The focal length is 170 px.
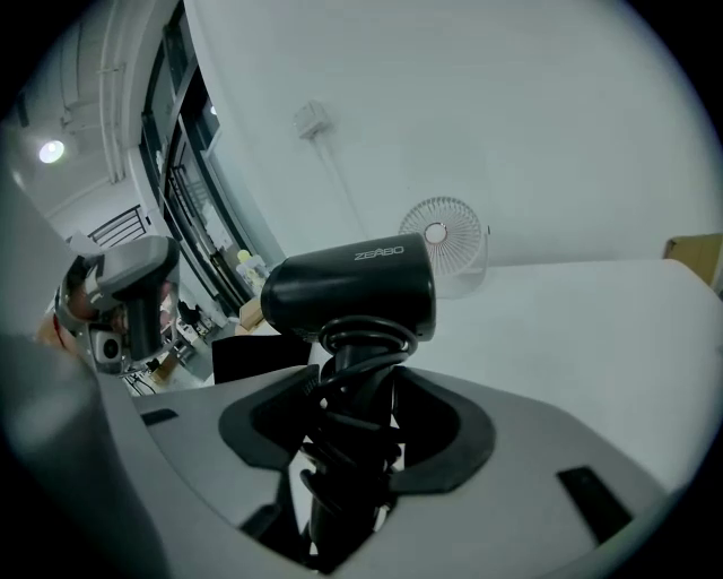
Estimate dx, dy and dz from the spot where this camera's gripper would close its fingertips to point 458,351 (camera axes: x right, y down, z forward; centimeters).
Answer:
(14.5, 4.0, 10.2)

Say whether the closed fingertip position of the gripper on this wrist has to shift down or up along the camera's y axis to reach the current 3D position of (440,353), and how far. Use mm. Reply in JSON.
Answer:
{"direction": "down", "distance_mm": 45}

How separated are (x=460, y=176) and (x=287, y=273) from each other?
0.437 meters

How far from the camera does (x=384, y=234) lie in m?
0.494

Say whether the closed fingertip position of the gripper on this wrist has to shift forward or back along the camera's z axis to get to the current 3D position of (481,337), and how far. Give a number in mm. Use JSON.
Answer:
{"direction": "forward", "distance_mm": 101}

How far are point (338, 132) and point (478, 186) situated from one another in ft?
1.266

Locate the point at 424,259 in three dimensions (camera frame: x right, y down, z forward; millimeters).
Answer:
(38, -15, 95)

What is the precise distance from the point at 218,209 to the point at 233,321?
8.112ft

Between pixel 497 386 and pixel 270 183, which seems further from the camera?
pixel 270 183

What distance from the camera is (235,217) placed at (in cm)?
129.2

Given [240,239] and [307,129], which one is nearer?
[307,129]

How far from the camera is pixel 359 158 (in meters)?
0.397

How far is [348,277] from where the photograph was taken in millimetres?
99

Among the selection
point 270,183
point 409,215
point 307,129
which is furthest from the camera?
point 270,183

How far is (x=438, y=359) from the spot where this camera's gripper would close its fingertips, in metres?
0.167

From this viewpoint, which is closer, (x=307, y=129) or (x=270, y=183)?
(x=307, y=129)

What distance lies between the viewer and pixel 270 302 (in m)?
0.106

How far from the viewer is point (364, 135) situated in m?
0.356

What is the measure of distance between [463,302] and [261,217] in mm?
1414

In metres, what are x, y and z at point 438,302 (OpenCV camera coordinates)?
(0.154, 0.034, 0.308)

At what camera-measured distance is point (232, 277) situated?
1.908m

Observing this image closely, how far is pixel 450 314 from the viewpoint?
26.9 cm

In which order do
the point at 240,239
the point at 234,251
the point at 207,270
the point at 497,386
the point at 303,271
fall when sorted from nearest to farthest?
the point at 303,271 → the point at 497,386 → the point at 240,239 → the point at 234,251 → the point at 207,270

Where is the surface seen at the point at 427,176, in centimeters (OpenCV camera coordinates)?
(16.9, -26.3, 36.0)

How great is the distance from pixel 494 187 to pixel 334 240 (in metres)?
0.489

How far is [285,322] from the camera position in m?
0.107

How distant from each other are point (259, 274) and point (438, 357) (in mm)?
503
